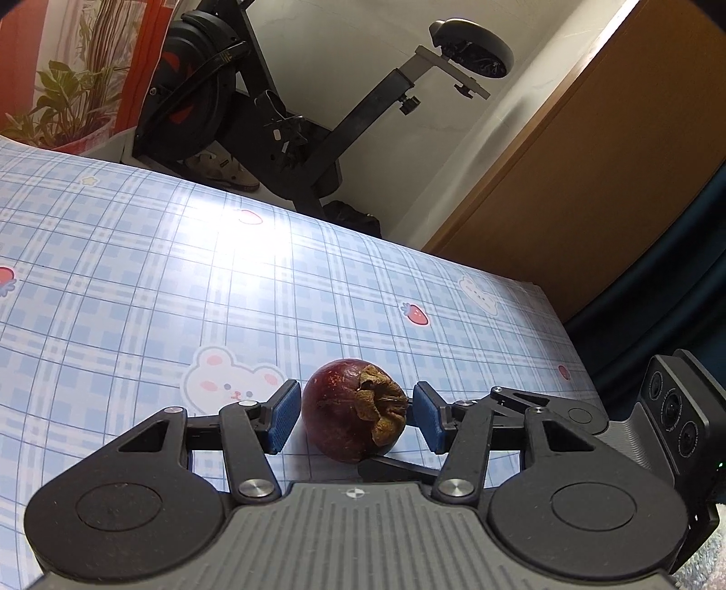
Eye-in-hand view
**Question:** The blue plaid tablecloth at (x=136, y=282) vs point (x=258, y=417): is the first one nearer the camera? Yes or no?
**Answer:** No

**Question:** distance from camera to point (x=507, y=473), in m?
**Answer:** 0.249 m or so.

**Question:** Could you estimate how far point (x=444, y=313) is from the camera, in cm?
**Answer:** Around 34.8 cm.

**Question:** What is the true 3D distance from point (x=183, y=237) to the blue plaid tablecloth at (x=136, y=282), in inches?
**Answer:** I'd say 2.3 in.

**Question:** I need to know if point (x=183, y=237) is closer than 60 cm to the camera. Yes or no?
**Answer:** Yes

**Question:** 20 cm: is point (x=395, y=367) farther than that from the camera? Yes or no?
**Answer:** Yes

